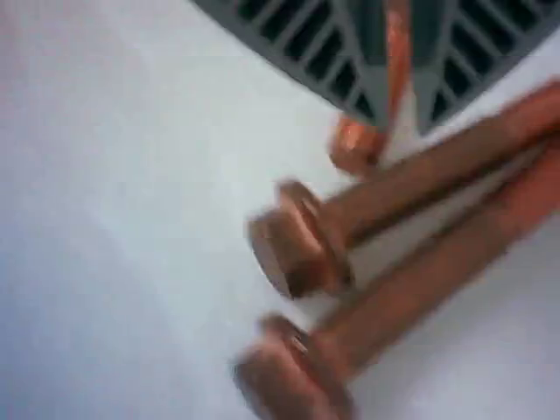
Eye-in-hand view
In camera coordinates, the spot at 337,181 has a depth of 7.0 inches.
